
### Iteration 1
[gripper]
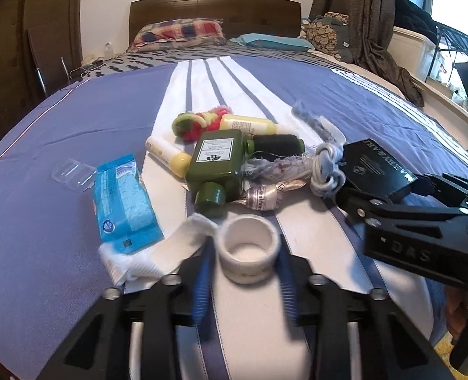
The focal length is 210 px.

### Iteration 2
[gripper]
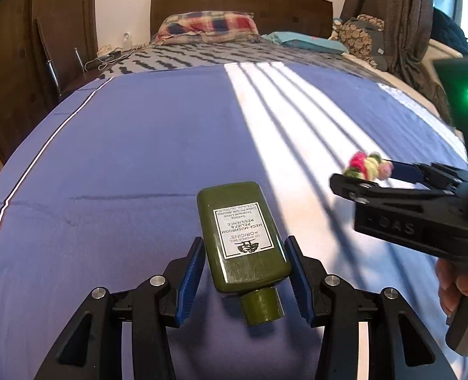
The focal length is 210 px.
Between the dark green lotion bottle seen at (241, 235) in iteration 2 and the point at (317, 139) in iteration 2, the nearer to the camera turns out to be the dark green lotion bottle seen at (241, 235) in iteration 2.
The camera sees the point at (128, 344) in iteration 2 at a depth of 9.9 centimetres.
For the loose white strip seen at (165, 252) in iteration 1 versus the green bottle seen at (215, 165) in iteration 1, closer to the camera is the loose white strip.
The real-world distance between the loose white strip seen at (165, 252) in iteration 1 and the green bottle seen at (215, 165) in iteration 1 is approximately 6.9 centimetres.
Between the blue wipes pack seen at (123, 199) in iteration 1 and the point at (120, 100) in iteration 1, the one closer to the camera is the blue wipes pack seen at (123, 199) in iteration 1.
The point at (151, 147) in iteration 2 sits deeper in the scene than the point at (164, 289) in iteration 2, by 17.9 centimetres.
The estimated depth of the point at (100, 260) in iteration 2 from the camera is 14.2 centimetres.
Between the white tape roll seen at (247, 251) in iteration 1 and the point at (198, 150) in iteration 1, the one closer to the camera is the white tape roll seen at (247, 251) in iteration 1.
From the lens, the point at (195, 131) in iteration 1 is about 20.9 centimetres away.
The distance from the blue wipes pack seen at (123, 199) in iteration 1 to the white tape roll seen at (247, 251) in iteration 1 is 8.9 centimetres.
